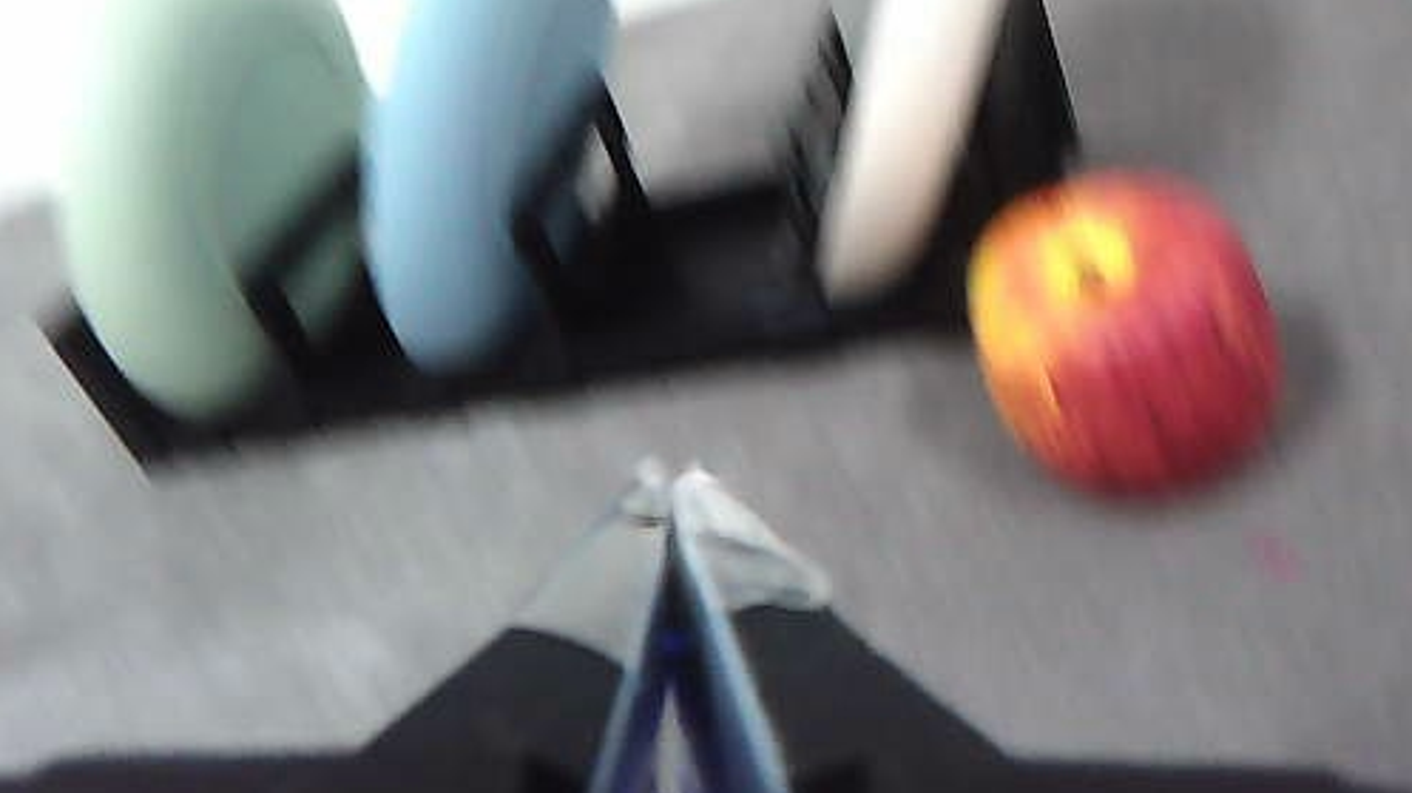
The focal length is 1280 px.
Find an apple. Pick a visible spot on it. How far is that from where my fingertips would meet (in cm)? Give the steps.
Where the fingertips would meet: pixel (672, 507), depth ~ 13.4 cm
Apple: pixel (1120, 314), depth ~ 32.1 cm
Forward = object depth - fingertip depth = 32.1 - 13.4 = 18.7 cm
Right of the fingertips ~ 11.2 cm
Down from the fingertips ~ -1.2 cm
Straight-line distance = sqrt(forward**2 + right**2 + down**2) = sqrt(18.7**2 + 11.2**2 + (-1.2)**2) = 21.8 cm
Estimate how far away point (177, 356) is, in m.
0.510
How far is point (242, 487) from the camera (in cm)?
53.6
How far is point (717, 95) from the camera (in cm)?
69.2
